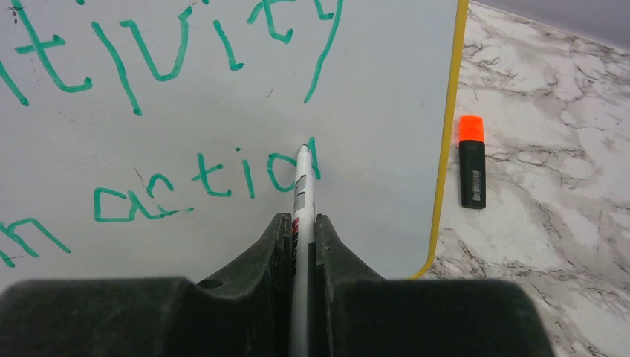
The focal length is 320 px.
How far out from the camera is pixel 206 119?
0.172 metres

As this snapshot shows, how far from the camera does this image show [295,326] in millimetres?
100

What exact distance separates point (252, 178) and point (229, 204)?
0.076ft

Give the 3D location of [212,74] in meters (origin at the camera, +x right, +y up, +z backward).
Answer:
(-0.053, 0.053, -0.161)

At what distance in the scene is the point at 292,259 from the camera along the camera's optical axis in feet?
0.400

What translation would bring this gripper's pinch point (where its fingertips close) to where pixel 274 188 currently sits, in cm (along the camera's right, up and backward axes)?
(-2.2, 1.4, -5.3)

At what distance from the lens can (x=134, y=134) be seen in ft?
0.552

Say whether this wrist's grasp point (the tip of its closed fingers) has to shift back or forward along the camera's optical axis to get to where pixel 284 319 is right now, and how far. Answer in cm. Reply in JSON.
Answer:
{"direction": "back", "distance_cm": 4.5}

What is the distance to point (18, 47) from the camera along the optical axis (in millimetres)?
139

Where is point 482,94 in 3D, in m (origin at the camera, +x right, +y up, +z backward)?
(0.201, 0.105, -0.390)

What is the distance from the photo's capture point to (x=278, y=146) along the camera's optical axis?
0.617 ft

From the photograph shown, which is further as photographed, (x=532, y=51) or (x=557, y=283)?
(x=532, y=51)

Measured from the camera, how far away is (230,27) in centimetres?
15.2

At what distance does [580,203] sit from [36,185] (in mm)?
471

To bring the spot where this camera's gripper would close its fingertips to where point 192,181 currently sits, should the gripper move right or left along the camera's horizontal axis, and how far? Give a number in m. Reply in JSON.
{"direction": "left", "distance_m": 0.069}

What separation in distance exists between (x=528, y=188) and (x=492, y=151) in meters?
0.054

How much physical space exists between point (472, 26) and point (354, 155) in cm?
35.5

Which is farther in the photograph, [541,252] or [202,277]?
[541,252]

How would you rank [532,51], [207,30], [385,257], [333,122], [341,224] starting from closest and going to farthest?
1. [207,30]
2. [333,122]
3. [341,224]
4. [385,257]
5. [532,51]

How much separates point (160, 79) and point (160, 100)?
10 mm

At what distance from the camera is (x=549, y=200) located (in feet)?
1.130

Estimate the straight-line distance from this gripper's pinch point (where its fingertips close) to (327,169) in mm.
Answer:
60

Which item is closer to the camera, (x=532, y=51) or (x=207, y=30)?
(x=207, y=30)

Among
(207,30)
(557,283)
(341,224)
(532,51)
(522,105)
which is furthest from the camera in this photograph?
(532,51)

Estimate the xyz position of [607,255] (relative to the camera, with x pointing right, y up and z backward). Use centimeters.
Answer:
(29.7, -7.7, -32.6)

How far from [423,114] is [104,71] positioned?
0.563 feet

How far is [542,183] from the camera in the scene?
0.351m
